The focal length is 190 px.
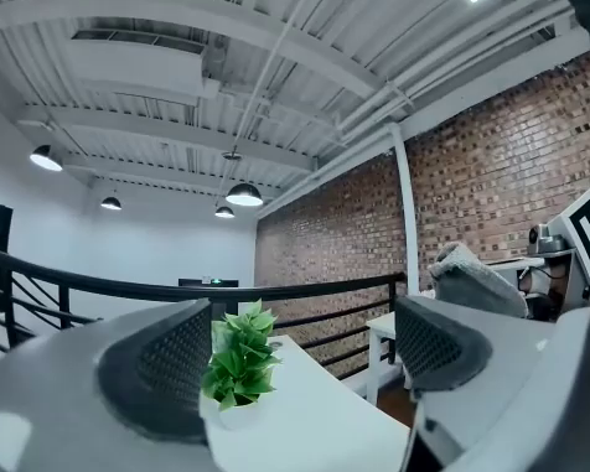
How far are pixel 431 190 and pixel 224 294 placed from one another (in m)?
1.89

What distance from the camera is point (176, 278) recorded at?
17.725ft

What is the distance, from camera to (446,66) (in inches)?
34.96

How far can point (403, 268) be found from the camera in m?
1.75

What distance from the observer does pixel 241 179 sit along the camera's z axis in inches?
182.43

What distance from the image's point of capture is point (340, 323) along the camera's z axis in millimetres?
2539

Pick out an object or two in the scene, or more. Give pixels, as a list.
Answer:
- white table [319, 461]
- flower pot [232, 410]

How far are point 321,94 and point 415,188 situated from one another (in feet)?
5.04

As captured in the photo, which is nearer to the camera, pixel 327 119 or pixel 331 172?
pixel 327 119

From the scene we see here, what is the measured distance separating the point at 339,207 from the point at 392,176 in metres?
1.00

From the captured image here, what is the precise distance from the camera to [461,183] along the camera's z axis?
1221 millimetres

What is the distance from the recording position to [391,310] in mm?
1612

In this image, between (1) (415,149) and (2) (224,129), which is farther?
(2) (224,129)

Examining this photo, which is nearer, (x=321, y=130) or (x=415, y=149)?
(x=415, y=149)

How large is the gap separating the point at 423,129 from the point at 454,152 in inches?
18.07

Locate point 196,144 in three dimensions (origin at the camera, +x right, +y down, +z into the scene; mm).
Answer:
(-1515, -1346, 2462)

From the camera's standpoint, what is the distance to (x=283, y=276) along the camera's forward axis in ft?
14.52

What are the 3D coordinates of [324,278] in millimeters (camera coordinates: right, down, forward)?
(459, 681, 2979)
